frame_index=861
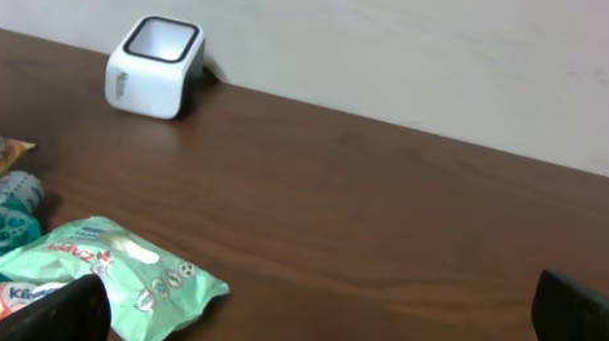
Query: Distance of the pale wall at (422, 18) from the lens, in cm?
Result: about 52.8 centimeters
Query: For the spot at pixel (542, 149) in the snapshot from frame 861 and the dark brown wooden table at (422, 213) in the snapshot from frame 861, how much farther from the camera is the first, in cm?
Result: about 16.7 centimeters
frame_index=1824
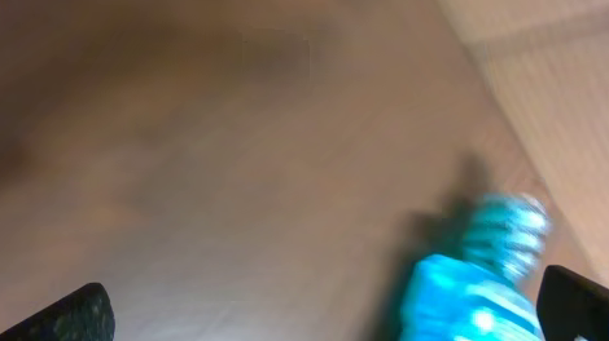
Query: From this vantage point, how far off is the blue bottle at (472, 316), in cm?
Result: about 18.1 centimeters
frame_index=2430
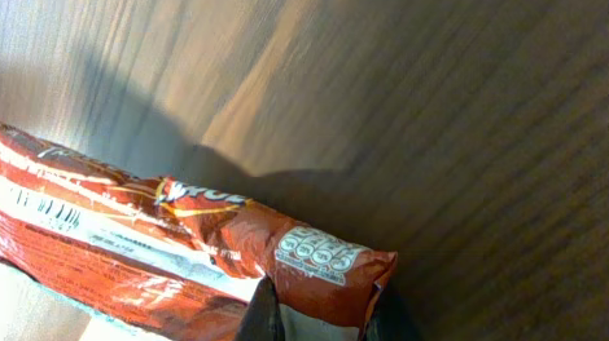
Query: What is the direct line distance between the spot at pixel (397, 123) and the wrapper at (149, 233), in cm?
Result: about 6.7 centimeters
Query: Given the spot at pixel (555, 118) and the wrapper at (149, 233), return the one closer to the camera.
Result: the spot at pixel (555, 118)
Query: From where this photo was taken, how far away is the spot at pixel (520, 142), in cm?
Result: about 7.6 centimeters
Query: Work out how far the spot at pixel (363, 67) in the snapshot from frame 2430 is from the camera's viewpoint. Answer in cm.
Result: about 9.5 centimeters
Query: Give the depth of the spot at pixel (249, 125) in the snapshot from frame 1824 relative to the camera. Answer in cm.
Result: about 17.3 centimeters
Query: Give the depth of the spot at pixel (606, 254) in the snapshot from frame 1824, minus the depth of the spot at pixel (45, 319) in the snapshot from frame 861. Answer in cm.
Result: 19.8 centimeters
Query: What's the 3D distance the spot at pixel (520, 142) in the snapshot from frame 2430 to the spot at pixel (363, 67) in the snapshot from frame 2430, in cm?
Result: about 3.7 centimeters
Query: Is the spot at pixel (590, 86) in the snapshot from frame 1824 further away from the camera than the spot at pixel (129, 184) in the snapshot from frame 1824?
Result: yes
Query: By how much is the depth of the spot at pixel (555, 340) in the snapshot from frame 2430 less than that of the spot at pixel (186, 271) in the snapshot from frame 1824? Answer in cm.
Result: 8.5 centimeters
